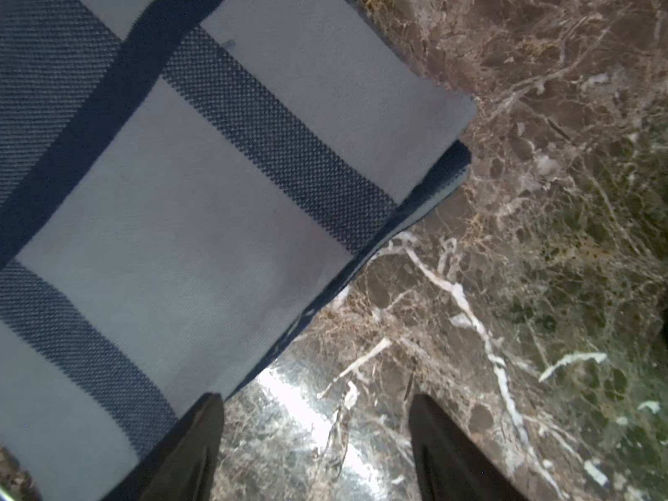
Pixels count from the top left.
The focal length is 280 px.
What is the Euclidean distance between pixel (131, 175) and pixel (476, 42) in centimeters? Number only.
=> 19.5
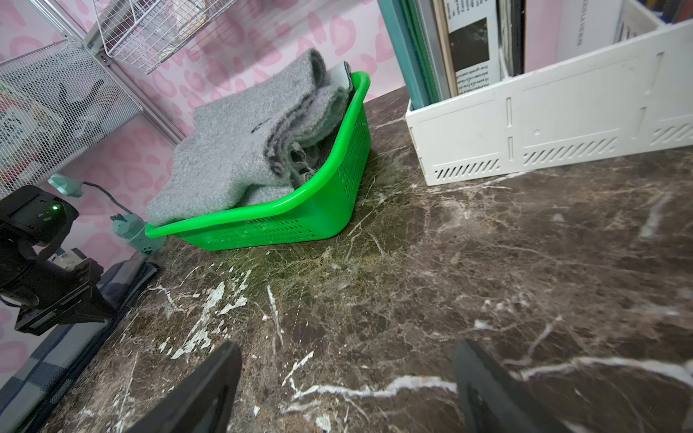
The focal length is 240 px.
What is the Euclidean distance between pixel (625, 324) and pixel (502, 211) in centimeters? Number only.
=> 10.6
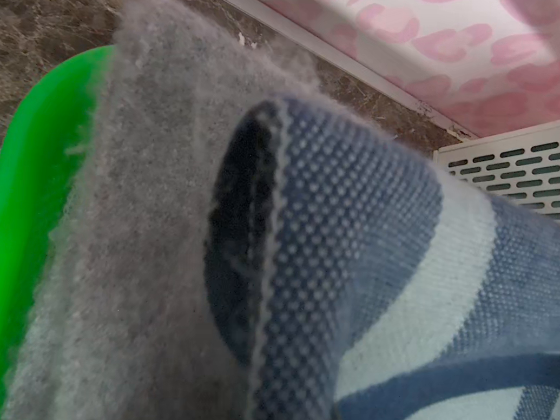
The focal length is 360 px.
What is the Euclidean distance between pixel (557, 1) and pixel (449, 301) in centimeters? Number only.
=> 36.9
